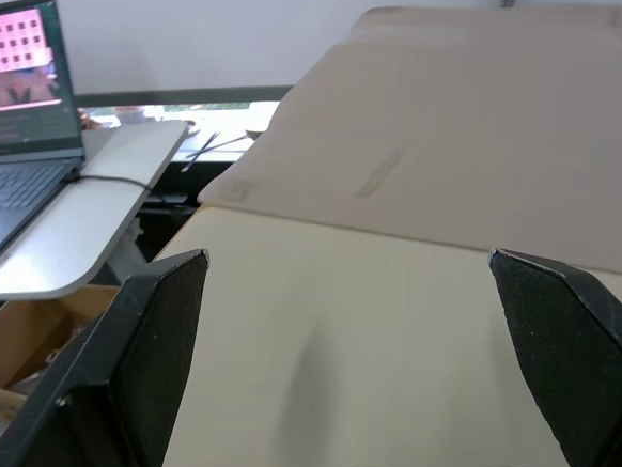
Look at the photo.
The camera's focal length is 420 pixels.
I'd like to know which is nearer the camera: the spot at <400, 246> or the spot at <40, 155>. Tell me briefly. It looks like the spot at <400, 246> is nearer.
More than 2 inches between the camera and the spot at <576, 290>? Yes.
Which one's nearer, the spot at <136, 310> or the spot at <275, 453>? Tell me briefly. The spot at <136, 310> is closer to the camera.
Seen from the camera, which is farther off, the spot at <320, 217> or the spot at <610, 410>? Tell me briefly. That's the spot at <320, 217>.
